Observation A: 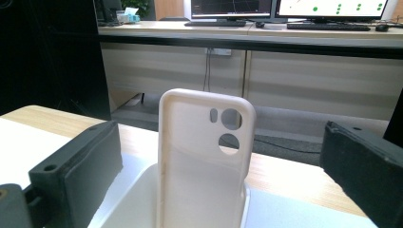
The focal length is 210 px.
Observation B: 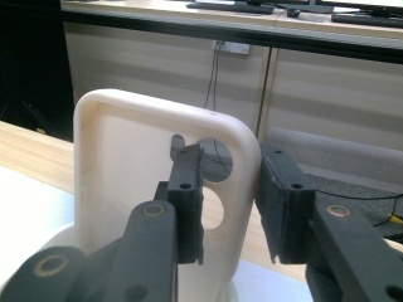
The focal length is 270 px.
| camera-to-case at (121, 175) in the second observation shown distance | 0.11m |
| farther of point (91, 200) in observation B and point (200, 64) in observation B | Point (200, 64) in observation B |
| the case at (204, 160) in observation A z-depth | 0.18m |
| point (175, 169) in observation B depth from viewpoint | 0.08m |
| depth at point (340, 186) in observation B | 1.46m |
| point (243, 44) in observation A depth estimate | 0.91m |
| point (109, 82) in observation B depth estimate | 1.59m |
